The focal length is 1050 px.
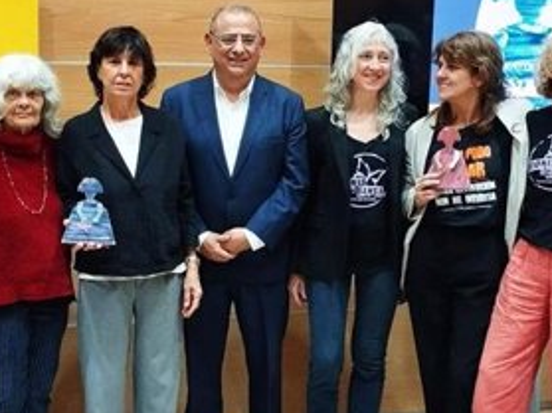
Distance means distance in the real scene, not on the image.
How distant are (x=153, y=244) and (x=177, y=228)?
11cm

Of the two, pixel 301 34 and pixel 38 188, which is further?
pixel 301 34

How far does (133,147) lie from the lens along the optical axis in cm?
326

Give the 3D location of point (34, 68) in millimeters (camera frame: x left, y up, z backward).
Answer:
(725, 416, -3146)

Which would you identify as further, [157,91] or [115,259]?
[157,91]

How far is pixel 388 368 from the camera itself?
4.43m

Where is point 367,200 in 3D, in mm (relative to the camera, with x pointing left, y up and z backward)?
(-297, 19, -3447)

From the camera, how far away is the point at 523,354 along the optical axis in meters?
3.27

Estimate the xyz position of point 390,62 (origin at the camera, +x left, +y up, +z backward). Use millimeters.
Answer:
(-370, 467, -3412)

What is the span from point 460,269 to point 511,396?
0.42 meters

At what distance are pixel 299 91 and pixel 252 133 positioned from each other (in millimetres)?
773

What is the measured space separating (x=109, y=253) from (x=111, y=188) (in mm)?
202

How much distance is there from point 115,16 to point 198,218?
3.01 ft

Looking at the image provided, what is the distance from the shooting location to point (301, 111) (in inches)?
137

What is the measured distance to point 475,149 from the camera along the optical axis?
3307mm

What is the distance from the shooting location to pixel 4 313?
3.24 m

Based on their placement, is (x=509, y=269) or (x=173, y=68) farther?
(x=173, y=68)

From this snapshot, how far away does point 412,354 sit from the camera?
14.6ft

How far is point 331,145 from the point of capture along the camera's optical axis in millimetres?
3445

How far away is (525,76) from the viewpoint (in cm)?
372

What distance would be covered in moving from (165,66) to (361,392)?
4.62 feet
